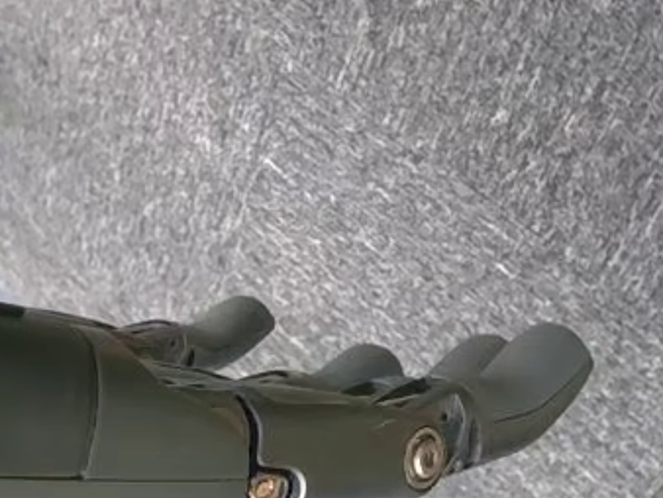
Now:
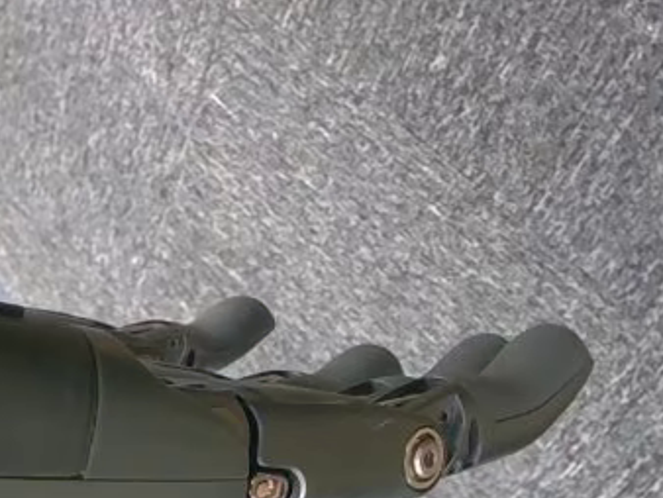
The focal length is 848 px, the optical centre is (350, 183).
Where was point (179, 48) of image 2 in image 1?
[232, 114]
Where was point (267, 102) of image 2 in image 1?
[323, 165]
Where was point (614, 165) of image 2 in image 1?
out of view
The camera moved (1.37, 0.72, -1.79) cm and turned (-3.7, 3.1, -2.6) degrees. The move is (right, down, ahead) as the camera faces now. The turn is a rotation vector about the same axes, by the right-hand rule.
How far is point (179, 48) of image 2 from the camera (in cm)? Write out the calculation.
Same point in image 1: (232, 114)
Lens distortion: small
With the camera's turn undone = (232, 114) rotated by (3.7, -3.1, 2.6) degrees = (188, 51)
Disparity in x = 188 - 179 = 9 px, too small to triangulate
Depth: about 88.7 cm
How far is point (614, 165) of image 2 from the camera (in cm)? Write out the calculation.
Same point in image 1: out of view, so can't triangulate
Depth: about 63.2 cm
